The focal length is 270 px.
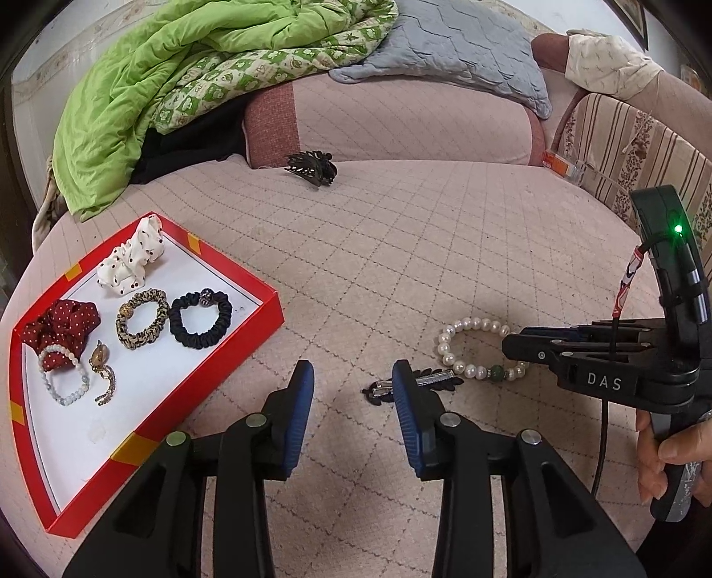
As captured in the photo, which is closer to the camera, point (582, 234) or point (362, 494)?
point (362, 494)

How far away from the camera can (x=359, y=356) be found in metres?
0.186

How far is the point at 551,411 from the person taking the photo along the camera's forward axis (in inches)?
5.92

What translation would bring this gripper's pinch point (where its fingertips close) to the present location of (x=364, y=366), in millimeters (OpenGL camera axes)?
(7, -12, -51)

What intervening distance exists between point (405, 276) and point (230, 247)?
182 mm

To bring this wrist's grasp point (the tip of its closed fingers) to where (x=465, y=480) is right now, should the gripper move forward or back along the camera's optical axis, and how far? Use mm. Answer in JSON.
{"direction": "back", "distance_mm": 79}

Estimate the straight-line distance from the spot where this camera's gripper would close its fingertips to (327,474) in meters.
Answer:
0.065

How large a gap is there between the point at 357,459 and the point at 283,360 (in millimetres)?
82

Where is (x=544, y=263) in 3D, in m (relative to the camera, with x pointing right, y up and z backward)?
(0.236, 0.042, -0.279)

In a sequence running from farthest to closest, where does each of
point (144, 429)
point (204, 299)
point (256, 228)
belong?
1. point (256, 228)
2. point (204, 299)
3. point (144, 429)

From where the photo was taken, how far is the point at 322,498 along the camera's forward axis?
0.386 ft

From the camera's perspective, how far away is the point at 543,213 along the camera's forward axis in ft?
1.231

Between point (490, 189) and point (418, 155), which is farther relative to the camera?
point (418, 155)

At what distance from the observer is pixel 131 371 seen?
0.149 m

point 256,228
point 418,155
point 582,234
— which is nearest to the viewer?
point 256,228

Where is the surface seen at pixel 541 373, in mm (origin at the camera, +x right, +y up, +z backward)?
(149, -61, -174)

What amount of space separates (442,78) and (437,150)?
193mm

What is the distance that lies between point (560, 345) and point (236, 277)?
0.763 feet

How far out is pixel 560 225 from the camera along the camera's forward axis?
352 mm

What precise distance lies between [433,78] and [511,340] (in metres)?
0.608

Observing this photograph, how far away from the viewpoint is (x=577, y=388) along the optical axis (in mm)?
97

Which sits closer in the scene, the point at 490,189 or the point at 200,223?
the point at 200,223

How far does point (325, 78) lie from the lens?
41.3 centimetres

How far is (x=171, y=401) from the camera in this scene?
119 mm

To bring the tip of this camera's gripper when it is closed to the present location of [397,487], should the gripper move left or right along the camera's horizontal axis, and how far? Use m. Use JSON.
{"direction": "right", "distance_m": 0.024}

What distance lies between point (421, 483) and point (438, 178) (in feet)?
1.441

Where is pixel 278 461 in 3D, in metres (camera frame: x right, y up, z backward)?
(-0.021, -0.046, -0.065)
